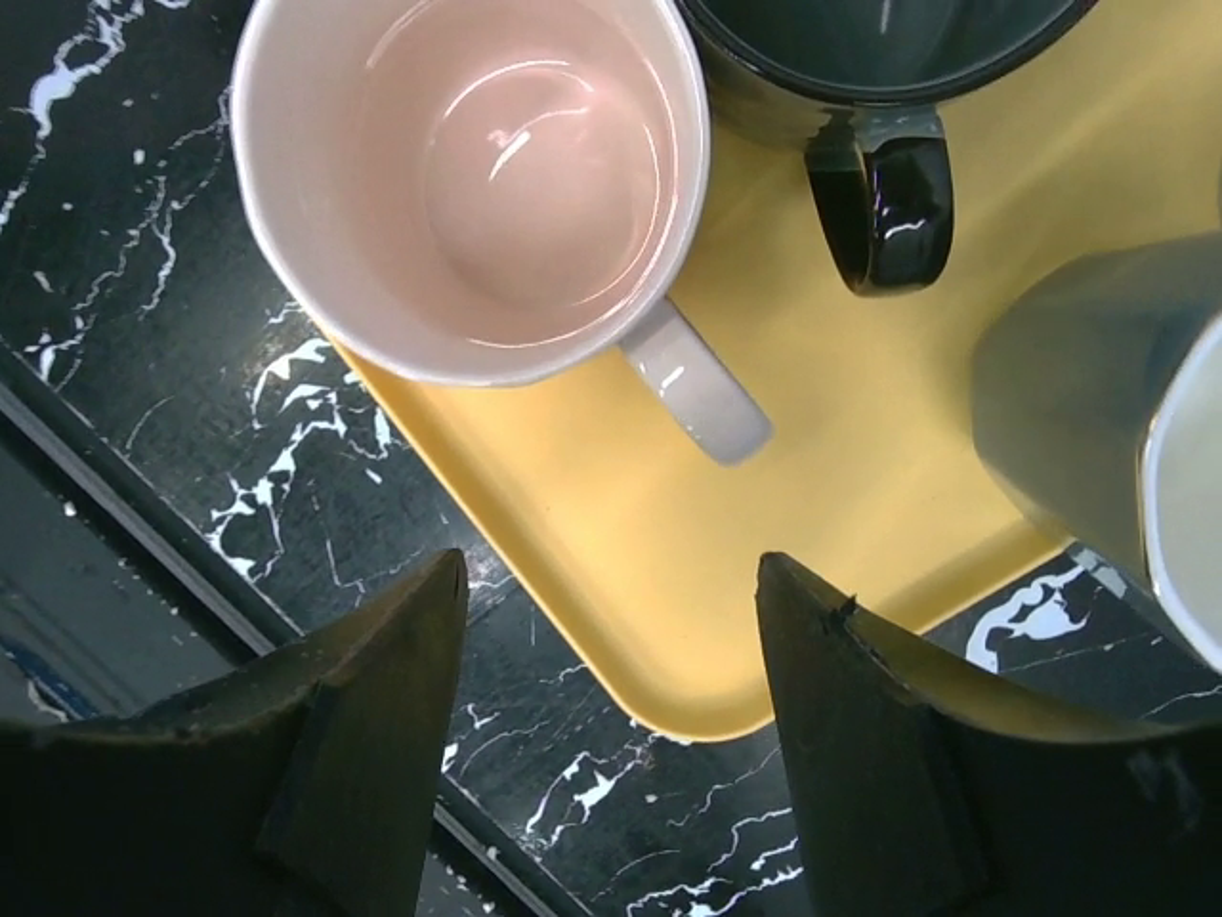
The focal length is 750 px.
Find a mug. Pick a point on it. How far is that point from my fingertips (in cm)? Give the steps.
Where the fingertips would meet: at (609, 564), depth ≈ 14.9 cm
Mug: at (472, 176), depth ≈ 17.3 cm
Ahead = object depth - fingertip depth = 17.3 - 14.9 = 2.4 cm
Right of the fingertips ≈ -3.2 cm
Down from the fingertips ≈ -8.6 cm
Distance = √(ahead² + right² + down²) = √(2.4² + (-3.2)² + (-8.6)²) = 9.5 cm
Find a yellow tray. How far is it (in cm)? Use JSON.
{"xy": [1089, 151], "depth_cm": 20.5}
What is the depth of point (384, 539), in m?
0.254
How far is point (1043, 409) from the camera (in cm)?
15.2
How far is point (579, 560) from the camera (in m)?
0.247
